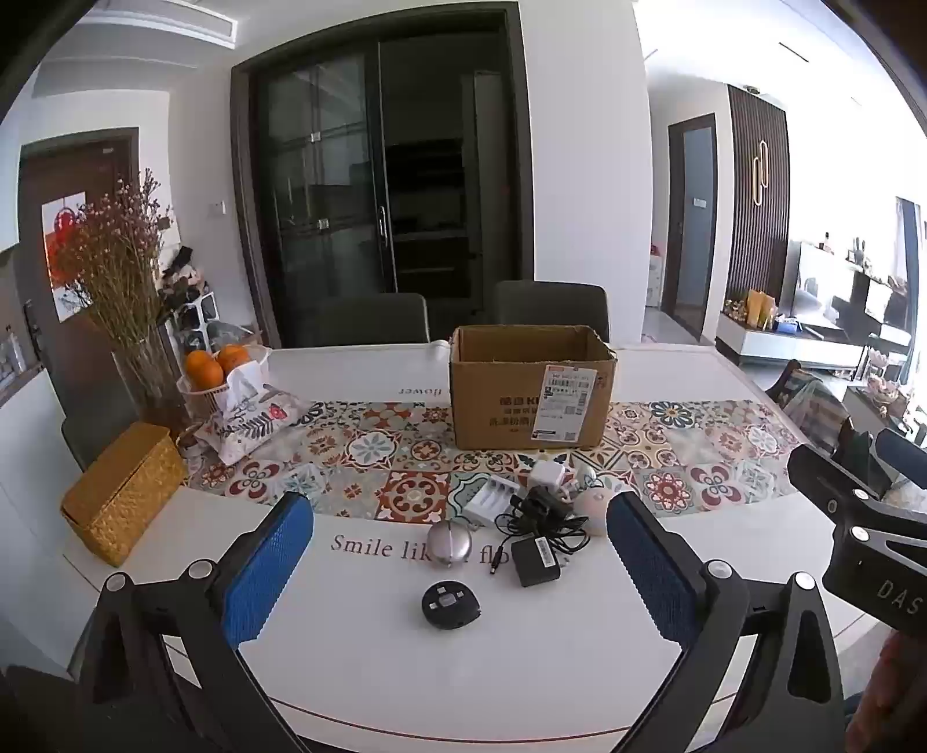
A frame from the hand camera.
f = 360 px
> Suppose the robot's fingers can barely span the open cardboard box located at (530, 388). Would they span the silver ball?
yes
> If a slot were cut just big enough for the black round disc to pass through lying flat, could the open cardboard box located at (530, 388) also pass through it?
no
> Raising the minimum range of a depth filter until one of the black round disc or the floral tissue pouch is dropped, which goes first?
the black round disc
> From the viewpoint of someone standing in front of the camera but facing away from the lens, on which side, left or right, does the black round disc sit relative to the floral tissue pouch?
right
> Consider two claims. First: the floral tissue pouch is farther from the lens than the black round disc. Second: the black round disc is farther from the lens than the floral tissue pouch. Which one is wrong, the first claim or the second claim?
the second claim
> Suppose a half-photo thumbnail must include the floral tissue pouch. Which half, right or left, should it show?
left
